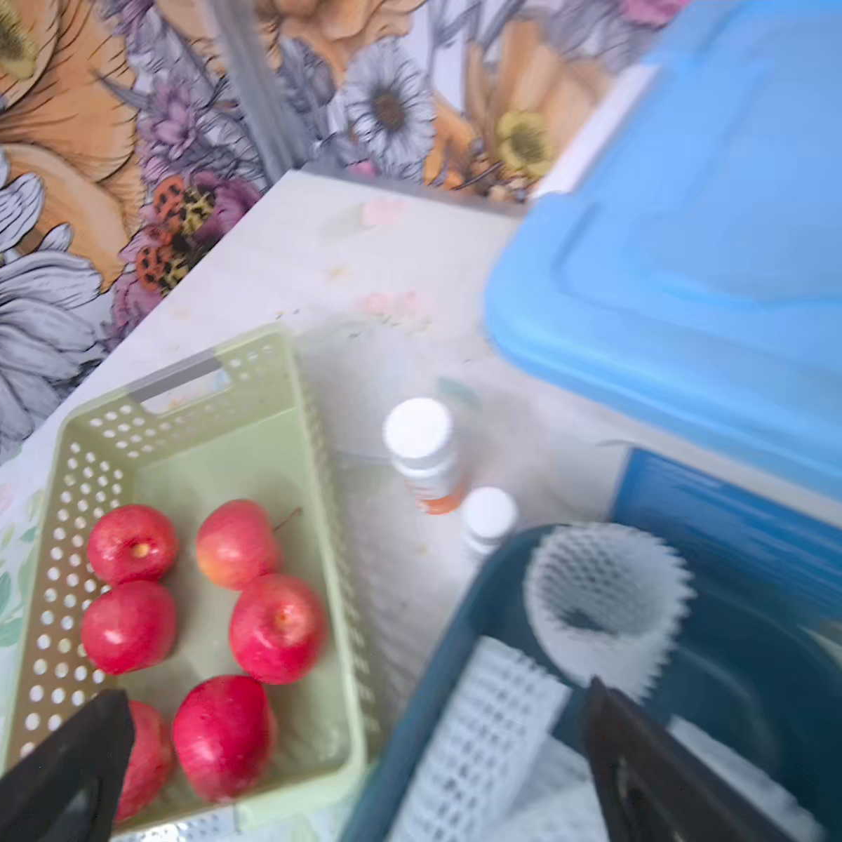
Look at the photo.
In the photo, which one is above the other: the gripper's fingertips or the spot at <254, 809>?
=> The gripper's fingertips
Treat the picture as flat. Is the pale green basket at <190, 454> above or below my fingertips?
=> Above
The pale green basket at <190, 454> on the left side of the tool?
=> Yes
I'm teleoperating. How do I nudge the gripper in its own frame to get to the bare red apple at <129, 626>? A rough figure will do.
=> Left: 15 centimeters, down: 15 centimeters and forward: 16 centimeters
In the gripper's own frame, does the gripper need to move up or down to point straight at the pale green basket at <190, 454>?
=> Down
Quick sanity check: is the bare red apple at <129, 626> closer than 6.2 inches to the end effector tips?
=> No
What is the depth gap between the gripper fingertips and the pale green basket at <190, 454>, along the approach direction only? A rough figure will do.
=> 32 centimeters
